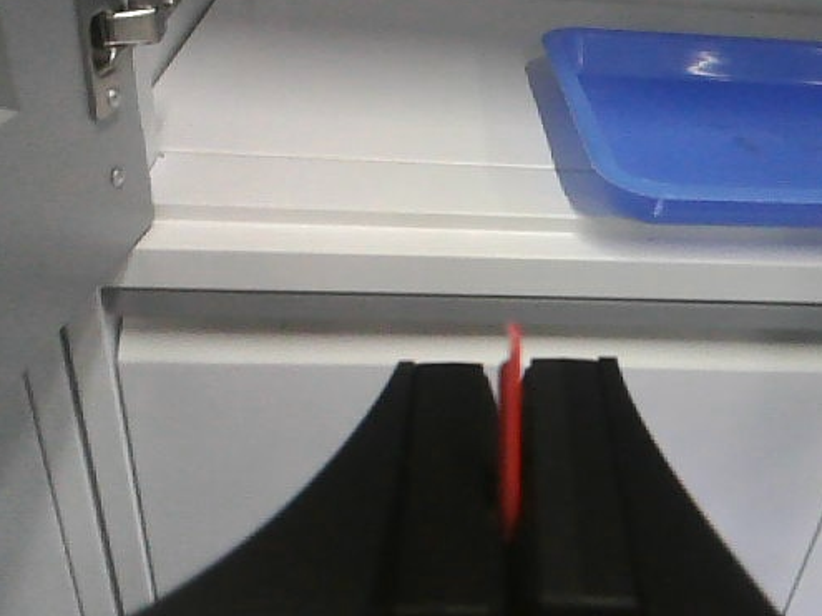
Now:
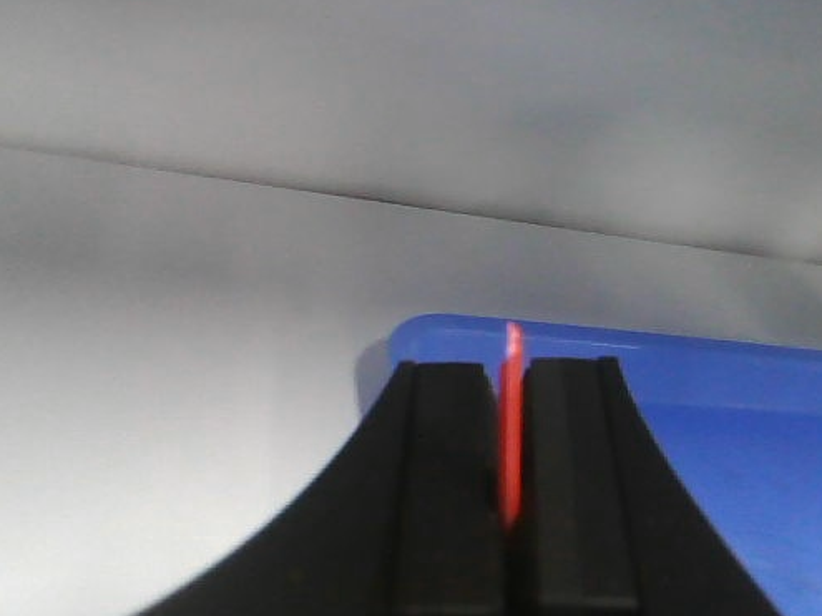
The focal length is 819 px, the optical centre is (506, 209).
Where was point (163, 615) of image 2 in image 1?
on the gripper
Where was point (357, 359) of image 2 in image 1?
[526, 68]
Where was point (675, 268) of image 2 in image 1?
[772, 23]
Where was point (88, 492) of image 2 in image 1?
[386, 107]
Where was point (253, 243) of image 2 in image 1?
[456, 18]
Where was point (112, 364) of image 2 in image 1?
[385, 66]
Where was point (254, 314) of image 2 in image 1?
[461, 48]
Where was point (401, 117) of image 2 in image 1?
out of view
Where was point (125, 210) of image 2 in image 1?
[375, 5]
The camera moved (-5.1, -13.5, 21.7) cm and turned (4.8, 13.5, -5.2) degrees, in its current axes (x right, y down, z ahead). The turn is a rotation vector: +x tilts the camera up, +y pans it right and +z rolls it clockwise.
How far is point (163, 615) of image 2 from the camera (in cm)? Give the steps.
In image 1: it moves with the camera, so can't triangulate
Depth ≈ 6.2 cm
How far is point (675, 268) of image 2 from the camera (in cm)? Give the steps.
In image 1: (772, 23)
Lens distortion: small
With the camera's turn undone = (772, 23) rotated by (-4.8, -13.5, 5.2) degrees = (580, 116)
Shift in y = 116 - 268 = -152 px
Pixels from centre = 116 - 209 = -93 px
Depth = (focal length · move down - pixels from centre · move ahead) / shift = (819 · (-13.5) - (-93) · 21.7) / (-152) = (-11056.5 - (-2018.1)) / (-152) = -9038.4 / (-152) = 59.5 cm
